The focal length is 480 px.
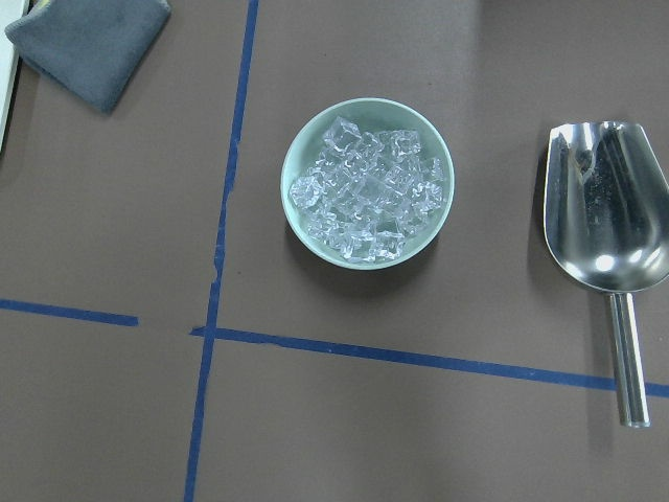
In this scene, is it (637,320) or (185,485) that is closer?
(637,320)

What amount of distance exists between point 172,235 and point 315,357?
0.576 ft

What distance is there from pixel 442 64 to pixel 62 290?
0.417 metres

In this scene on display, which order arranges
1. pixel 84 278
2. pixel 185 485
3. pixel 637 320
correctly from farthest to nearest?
1. pixel 84 278
2. pixel 185 485
3. pixel 637 320

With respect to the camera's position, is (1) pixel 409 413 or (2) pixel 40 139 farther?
(2) pixel 40 139

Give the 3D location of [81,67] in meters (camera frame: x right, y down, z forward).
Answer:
(-0.246, -0.176, 0.465)

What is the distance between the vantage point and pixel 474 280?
414 millimetres

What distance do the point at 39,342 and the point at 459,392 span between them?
399 millimetres

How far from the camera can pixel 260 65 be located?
0.456m

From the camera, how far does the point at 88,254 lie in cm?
46.8

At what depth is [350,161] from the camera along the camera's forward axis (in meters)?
0.400

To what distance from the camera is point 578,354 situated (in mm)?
397

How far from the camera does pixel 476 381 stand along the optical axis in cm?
40.7

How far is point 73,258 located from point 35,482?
21.6 cm

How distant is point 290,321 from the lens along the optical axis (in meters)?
0.434

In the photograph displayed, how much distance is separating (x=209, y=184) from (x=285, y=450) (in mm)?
251

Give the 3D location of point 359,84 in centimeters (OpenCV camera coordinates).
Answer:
(2.1, -15.1, 44.0)

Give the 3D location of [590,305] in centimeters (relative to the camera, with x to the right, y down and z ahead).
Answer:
(21.0, 4.7, 39.9)

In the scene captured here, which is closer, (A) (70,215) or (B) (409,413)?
(B) (409,413)

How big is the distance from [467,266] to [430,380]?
10.3cm

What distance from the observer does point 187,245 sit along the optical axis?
45.4 centimetres

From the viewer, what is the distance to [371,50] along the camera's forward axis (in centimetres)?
44.1

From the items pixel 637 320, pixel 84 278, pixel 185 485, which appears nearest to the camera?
pixel 637 320
